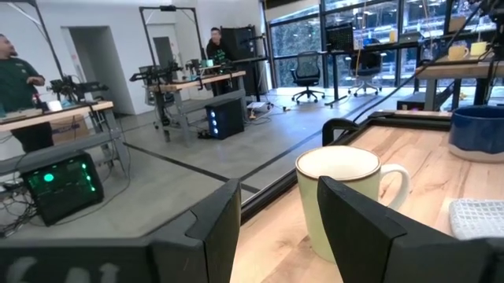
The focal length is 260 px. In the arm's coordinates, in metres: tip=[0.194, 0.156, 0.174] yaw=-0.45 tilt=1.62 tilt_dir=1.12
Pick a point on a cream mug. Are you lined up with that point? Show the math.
Cream mug: at (350, 164)
Going straight down, the gripper lands: below the picture
Offset right in the picture ≈ 0.088 m
Offset up in the picture ≈ 0.163 m
Picture right, in the arm's axes = (cos(yaw), sin(yaw)) = (cos(-0.45), sin(-0.45)) = (0.900, -0.435)
Picture up, in the arm's axes = (-sin(yaw), cos(yaw)) = (0.435, 0.900)
Move = offset right × picture right + offset up × picture up = 0.088 × (0.900, -0.435) + 0.163 × (0.435, 0.900) = (0.150, 0.108) m
New position = tip + move = (0.194, 0.156) + (0.150, 0.108) = (0.344, 0.264) m
Distance to move = √(0.150² + 0.108²) = 0.185 m
Lined up (within 0.02 m)? 0.185 ≥ 0.02, so no
